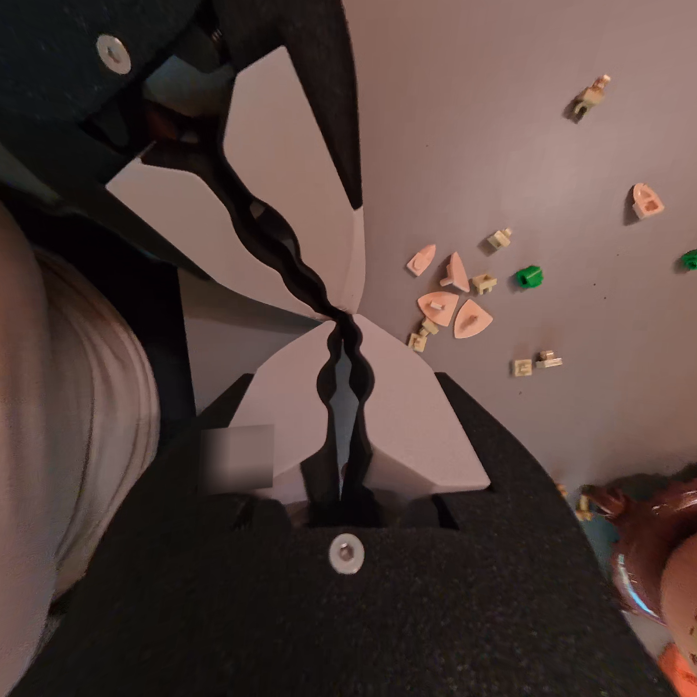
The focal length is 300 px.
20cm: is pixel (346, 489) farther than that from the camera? No
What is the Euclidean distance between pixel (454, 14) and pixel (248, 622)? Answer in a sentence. As the crow flies, pixel (454, 14) to pixel (248, 622) is 21.0cm.
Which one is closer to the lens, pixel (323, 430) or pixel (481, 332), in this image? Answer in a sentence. Between pixel (323, 430) and pixel (481, 332), the one closer to the camera is pixel (323, 430).
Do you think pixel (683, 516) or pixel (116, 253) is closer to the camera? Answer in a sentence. Comparing pixel (683, 516) and pixel (116, 253), the smaller distance from the camera belongs to pixel (683, 516).
